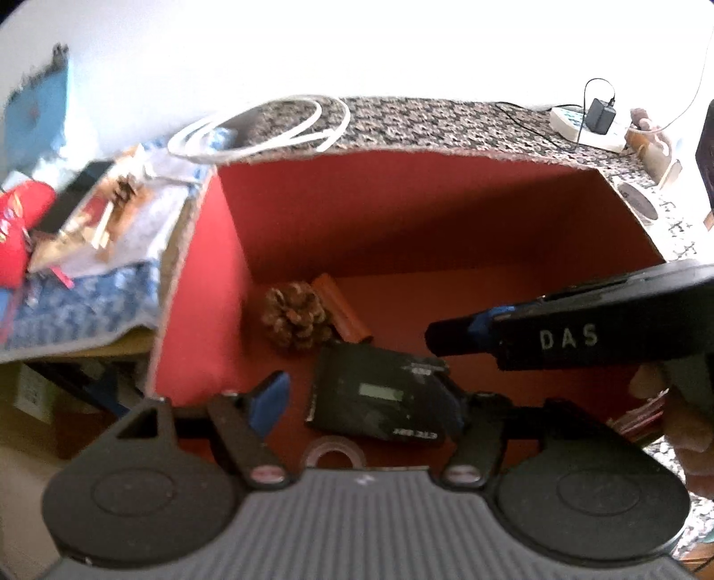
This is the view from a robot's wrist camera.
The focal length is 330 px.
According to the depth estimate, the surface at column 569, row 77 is 494 millimeters from the camera.
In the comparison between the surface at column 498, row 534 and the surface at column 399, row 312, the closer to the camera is the surface at column 498, row 534.
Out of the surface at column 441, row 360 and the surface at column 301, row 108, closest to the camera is the surface at column 441, row 360.
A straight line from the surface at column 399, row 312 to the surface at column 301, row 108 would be 424 millimeters long.
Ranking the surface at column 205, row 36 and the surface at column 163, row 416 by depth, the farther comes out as the surface at column 205, row 36.
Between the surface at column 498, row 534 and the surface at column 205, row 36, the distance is 666 millimeters.
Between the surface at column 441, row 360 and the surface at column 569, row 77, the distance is 694 millimeters.
